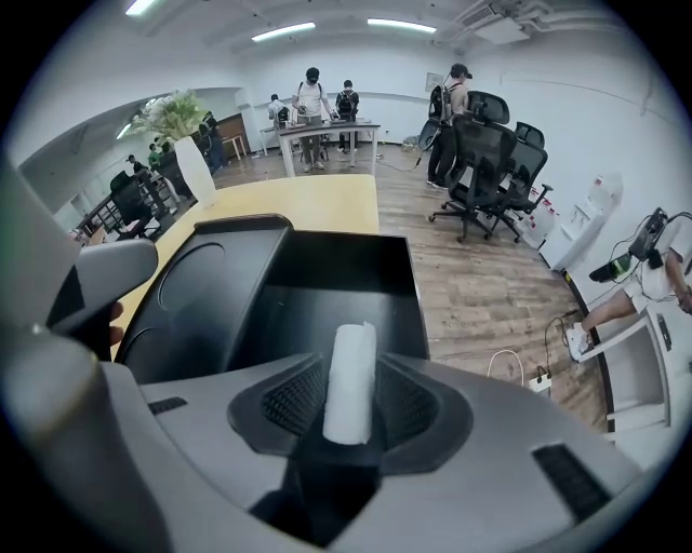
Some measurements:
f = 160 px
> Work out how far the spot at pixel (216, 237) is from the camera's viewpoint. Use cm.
About 9.4 centimeters from the camera.
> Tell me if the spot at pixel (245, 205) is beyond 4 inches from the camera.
yes
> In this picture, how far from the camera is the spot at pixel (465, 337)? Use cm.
About 55.8 centimeters.
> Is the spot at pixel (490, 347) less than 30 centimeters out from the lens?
no
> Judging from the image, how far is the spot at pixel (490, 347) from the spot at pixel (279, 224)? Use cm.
~80.8 centimeters
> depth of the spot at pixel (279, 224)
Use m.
It's 0.097 meters away.
